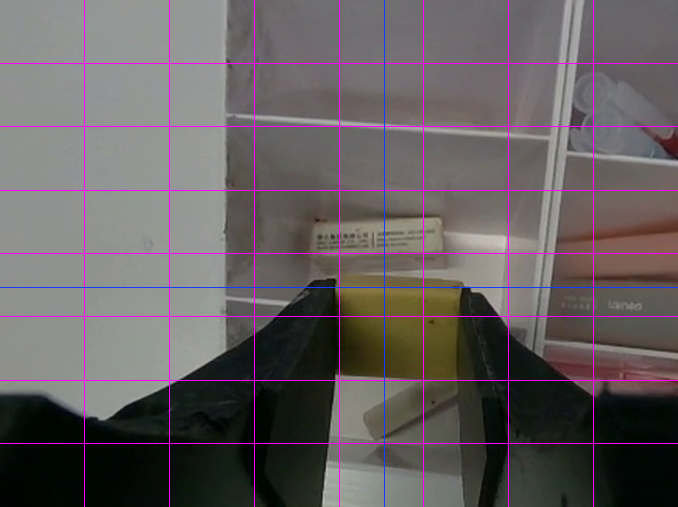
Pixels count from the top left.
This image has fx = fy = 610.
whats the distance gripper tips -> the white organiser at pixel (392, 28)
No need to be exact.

approx. 10 centimetres

